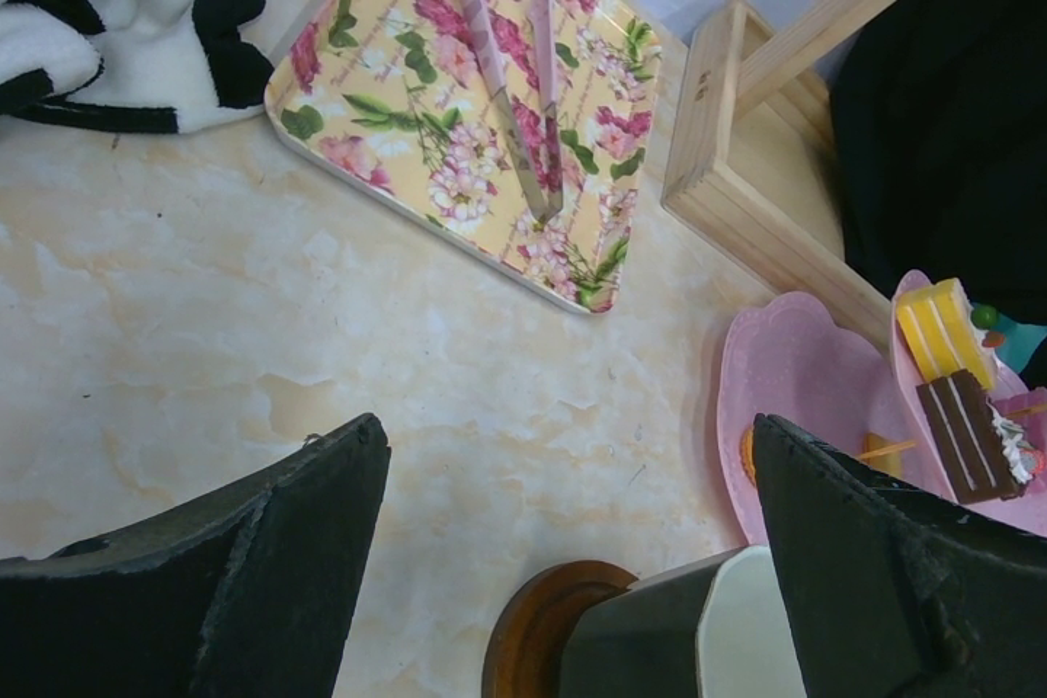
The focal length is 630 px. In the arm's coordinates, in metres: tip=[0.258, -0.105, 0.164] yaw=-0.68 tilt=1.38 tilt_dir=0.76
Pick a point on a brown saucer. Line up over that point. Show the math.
Brown saucer: at (543, 611)
Where the gripper would land: (355, 532)
Gap right in the image: about 0.089 m
Gap up in the image: about -0.027 m
Image right, in the arm's axes = (cos(yaw), sin(yaw)) = (cos(-0.68), sin(-0.68)) = (0.778, -0.629)
Image up, in the arm's axes = (-sin(yaw), cos(yaw)) = (0.629, 0.778)
Move = gap right * image right + gap up * image up = 0.089 * (0.778, -0.629) + (-0.027) * (0.629, 0.778) = (0.052, -0.077) m
Goal = tip + move = (0.258, -0.105) + (0.052, -0.077) = (0.310, -0.182) m
Length of the move = sqrt(0.052^2 + (-0.077)^2) = 0.093 m
Lined up to begin with (within 0.02 m)? 0.093 >= 0.02, so no
